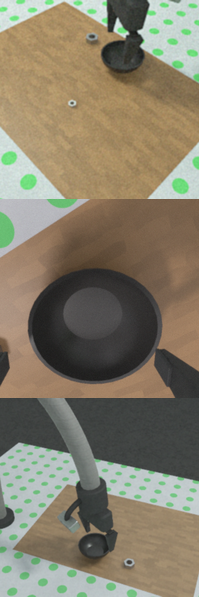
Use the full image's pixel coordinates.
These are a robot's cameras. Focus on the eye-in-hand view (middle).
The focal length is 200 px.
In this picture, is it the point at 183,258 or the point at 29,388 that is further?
the point at 29,388

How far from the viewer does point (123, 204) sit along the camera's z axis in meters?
0.137

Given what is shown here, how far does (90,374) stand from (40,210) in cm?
12.9

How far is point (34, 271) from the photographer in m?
0.150

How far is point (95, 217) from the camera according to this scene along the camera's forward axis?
13.8 centimetres

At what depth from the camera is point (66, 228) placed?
14.0 centimetres

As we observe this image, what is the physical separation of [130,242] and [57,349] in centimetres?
10.0

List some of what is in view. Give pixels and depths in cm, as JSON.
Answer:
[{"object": "bowl", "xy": [94, 326], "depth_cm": 16.8}]

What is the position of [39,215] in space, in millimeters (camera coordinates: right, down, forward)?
(-42, -58, 135)

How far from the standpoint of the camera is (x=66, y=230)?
0.140m

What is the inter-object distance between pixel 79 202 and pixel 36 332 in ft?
0.316

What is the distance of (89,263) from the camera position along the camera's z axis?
0.151 metres

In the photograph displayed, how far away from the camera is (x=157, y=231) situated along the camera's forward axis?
0.146 metres

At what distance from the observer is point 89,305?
0.160m

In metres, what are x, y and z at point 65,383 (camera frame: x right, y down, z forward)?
(-0.035, 0.086, 0.196)

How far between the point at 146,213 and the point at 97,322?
0.089m

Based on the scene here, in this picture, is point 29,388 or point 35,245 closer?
point 35,245
